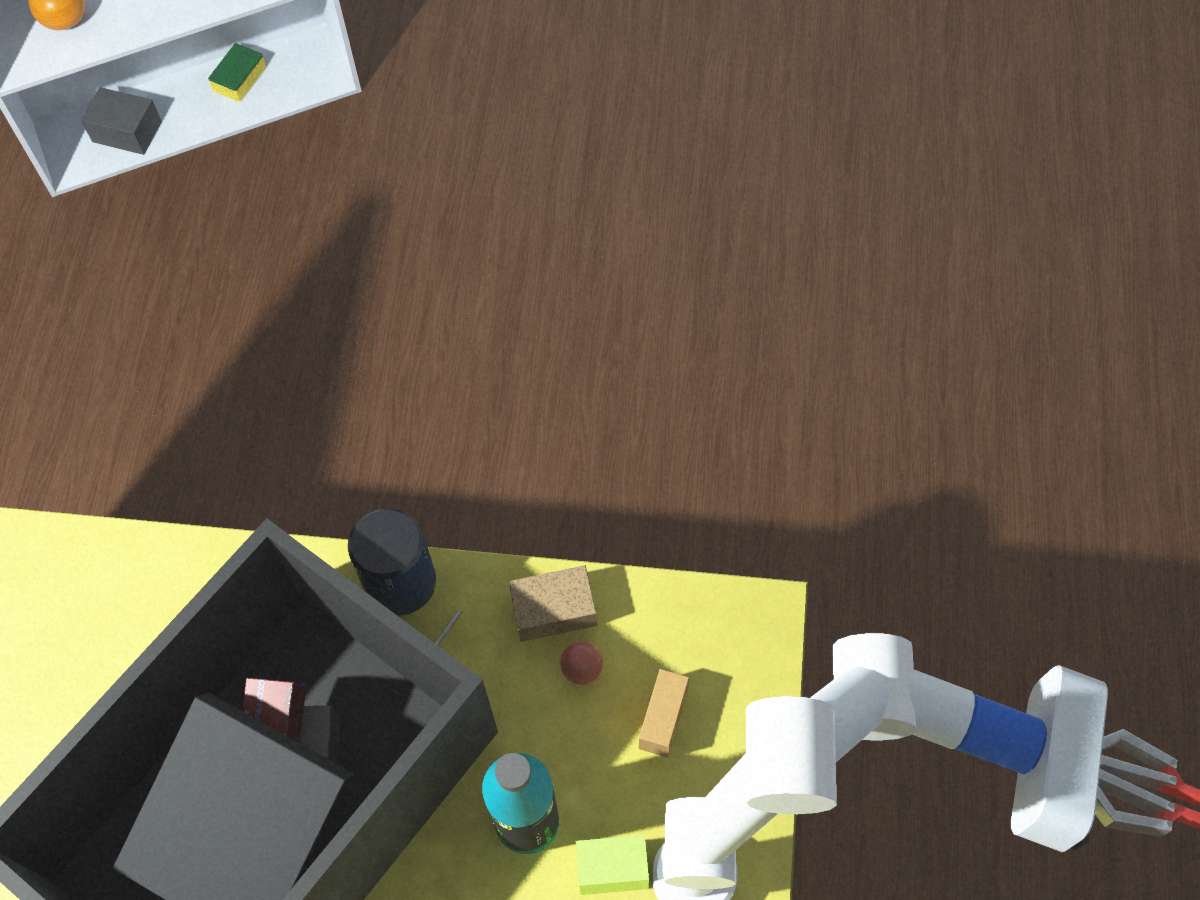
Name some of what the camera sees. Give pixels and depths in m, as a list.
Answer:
- can (392, 560): 1.463 m
- box (553, 603): 1.516 m

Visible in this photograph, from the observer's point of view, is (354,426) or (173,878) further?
(354,426)

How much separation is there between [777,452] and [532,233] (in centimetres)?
57.2

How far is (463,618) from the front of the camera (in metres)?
1.55

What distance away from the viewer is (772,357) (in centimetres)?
246.1

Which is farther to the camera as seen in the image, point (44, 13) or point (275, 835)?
point (44, 13)

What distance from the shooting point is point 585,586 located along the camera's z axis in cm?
152.4

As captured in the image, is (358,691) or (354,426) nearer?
(358,691)

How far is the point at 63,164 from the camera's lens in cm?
264.9

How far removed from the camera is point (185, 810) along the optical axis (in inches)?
53.38

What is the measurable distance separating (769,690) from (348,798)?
42.4 cm

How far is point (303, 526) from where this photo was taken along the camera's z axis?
7.700 ft

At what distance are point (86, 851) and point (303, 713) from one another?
0.803 feet

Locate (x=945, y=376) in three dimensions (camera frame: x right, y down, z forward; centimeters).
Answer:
(55.3, -11.8, 243.9)

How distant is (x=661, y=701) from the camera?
1467 millimetres

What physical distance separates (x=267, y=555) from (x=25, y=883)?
0.35 m

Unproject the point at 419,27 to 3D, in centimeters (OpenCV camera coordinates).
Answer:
(-32.9, -77.0, 278.0)

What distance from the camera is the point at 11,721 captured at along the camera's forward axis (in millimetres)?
1514
